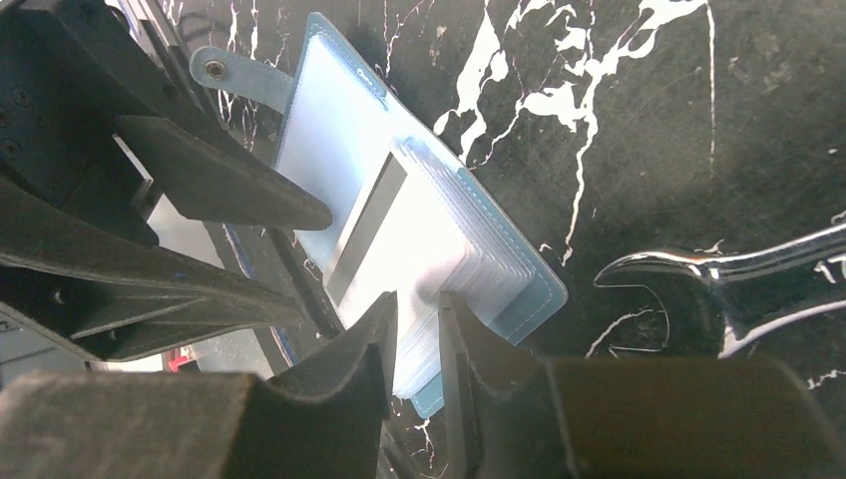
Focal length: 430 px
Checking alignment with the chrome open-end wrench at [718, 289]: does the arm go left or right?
right

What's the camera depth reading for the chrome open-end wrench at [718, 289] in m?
0.100

